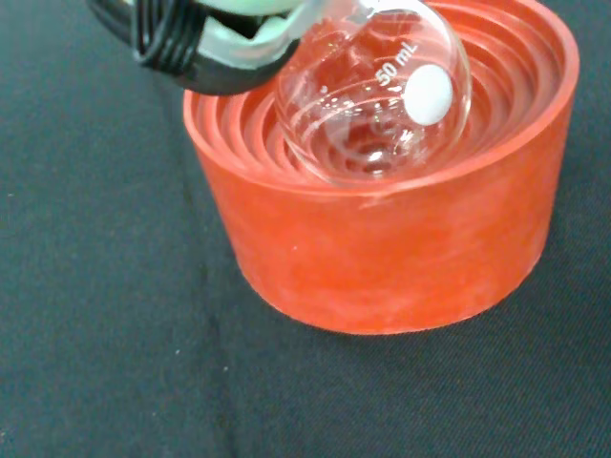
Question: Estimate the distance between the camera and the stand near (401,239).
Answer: 4.8 inches.

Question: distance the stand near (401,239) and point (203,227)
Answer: 3.3 inches.

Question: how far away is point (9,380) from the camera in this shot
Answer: 6.1 inches.

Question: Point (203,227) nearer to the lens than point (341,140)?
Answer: Nope.

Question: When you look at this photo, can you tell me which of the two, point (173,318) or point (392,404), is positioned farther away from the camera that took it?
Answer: Point (173,318).

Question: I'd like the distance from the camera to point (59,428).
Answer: 5.6 inches.

